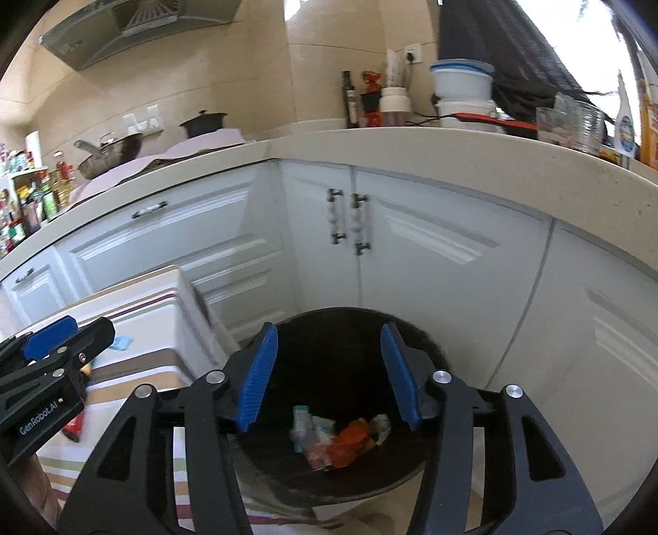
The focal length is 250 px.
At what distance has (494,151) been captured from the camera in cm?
17.5

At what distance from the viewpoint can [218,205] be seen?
699 millimetres

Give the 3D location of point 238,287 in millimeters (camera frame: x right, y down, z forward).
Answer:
(-322, 78, 851)

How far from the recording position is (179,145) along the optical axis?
2.244 ft

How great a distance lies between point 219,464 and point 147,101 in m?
1.39

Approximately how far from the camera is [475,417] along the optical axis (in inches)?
2.40

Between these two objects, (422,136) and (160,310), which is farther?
(160,310)

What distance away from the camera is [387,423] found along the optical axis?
345 mm

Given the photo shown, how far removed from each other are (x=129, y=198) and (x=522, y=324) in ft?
2.90

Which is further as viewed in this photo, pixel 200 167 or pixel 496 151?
pixel 200 167

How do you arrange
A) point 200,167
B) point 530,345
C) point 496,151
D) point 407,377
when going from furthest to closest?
1. point 200,167
2. point 530,345
3. point 496,151
4. point 407,377

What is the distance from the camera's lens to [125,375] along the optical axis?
19.1 cm

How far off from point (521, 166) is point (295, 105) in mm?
796

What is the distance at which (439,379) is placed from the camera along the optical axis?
0.237 feet

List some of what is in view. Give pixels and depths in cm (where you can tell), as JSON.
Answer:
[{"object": "black bin", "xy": [384, 470]}, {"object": "worktop", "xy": [452, 144], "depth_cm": 21.2}]

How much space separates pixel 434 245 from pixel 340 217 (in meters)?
0.23

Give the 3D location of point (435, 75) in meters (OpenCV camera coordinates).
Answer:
(0.288, -0.520, 0.505)

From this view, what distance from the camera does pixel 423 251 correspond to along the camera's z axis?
35.2cm
